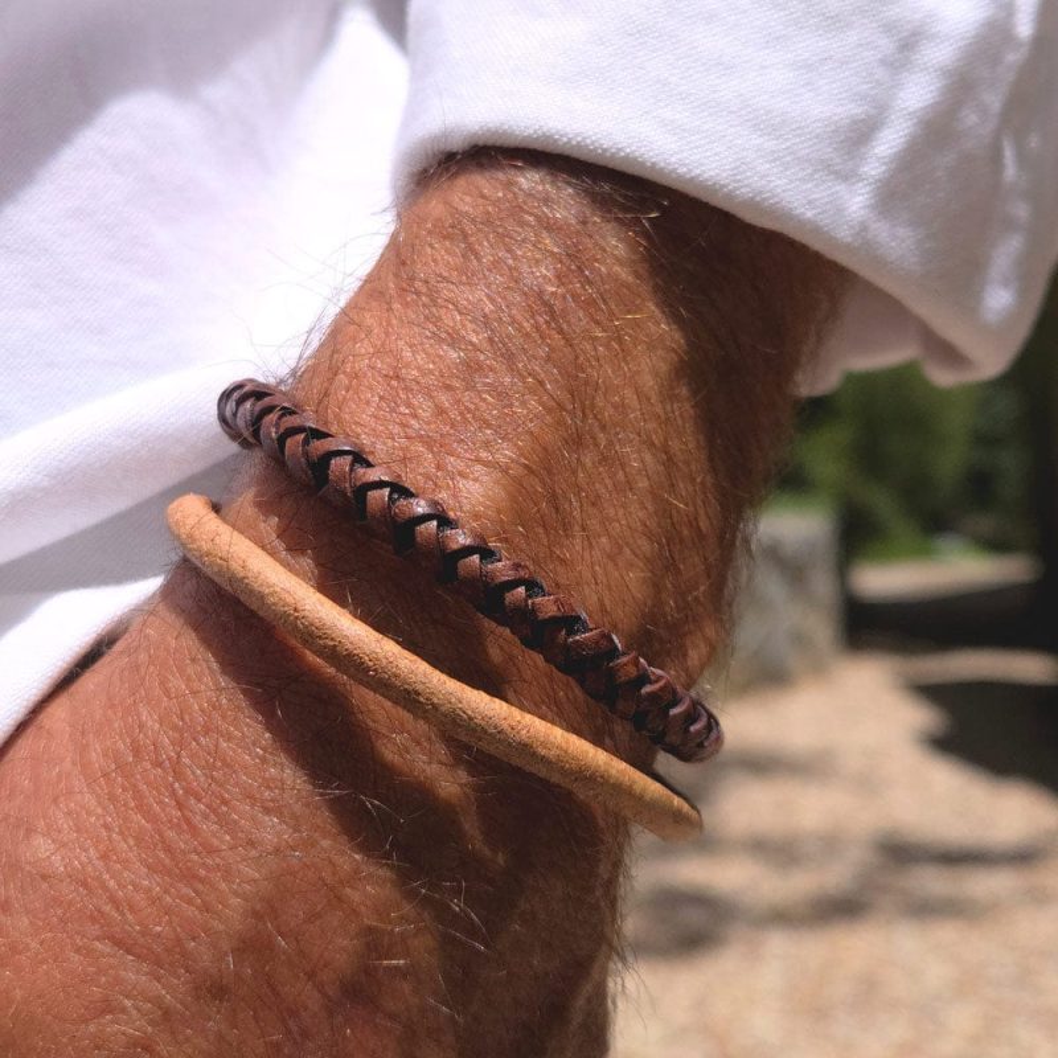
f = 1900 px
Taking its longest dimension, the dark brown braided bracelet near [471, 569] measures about 7 cm.
